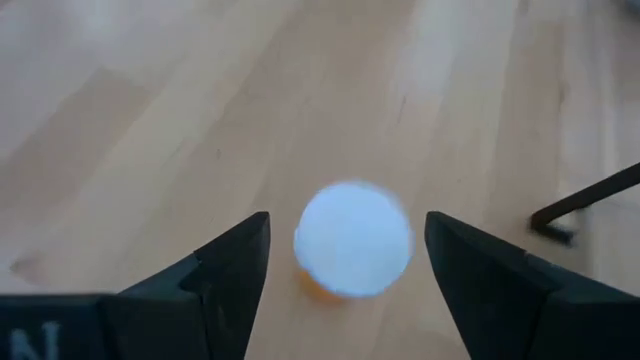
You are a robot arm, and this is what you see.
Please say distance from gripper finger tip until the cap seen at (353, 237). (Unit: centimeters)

1.5

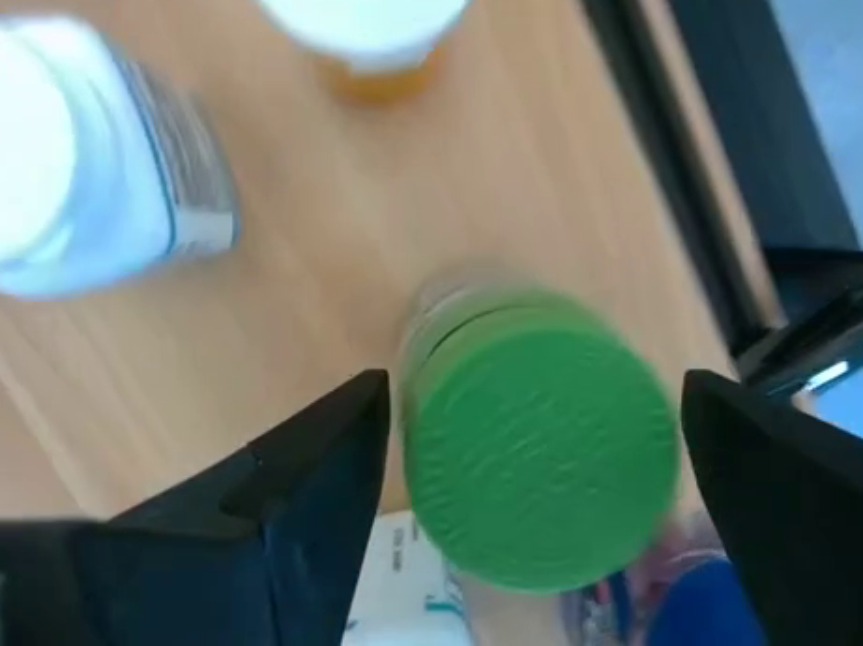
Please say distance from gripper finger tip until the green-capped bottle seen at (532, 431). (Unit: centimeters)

1.7

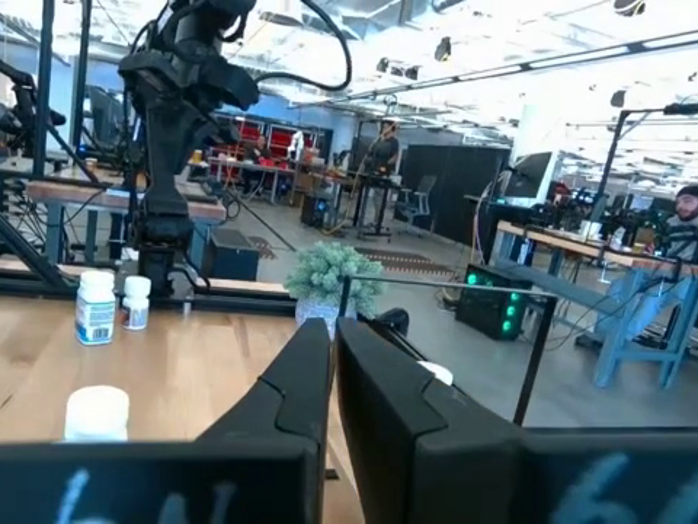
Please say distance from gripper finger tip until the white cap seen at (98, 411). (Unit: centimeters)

24.9

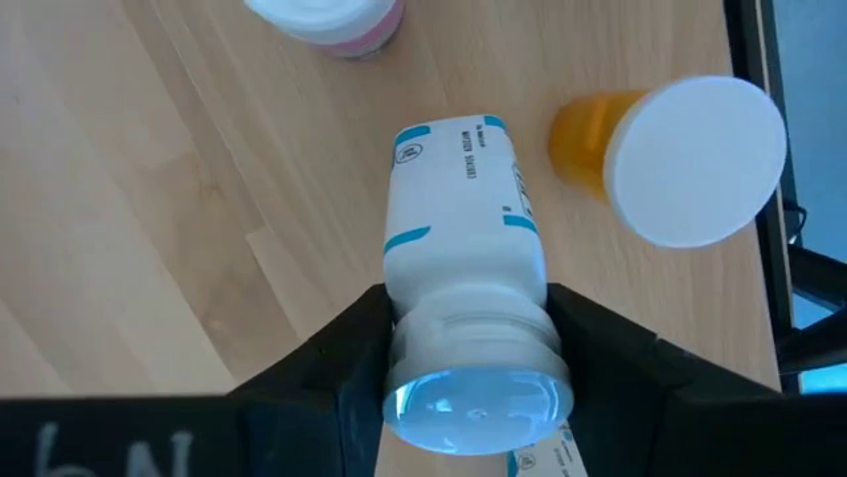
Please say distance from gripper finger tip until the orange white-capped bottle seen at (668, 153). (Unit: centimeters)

6.6

